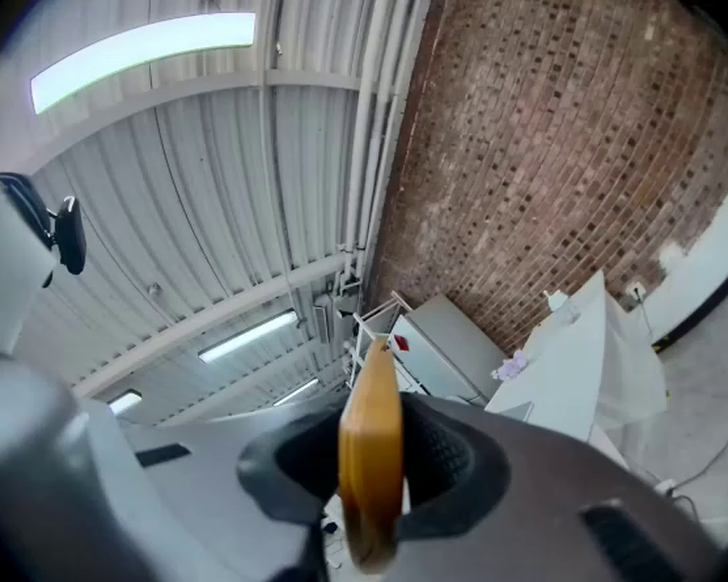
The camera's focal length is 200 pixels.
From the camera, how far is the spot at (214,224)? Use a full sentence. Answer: The spot at (214,224) is at a depth of 1.49 meters.
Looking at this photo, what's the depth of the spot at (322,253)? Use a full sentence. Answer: In camera coordinates, the spot at (322,253) has a depth of 2.52 meters.
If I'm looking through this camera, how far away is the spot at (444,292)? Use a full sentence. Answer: The spot at (444,292) sits 1.98 meters from the camera.
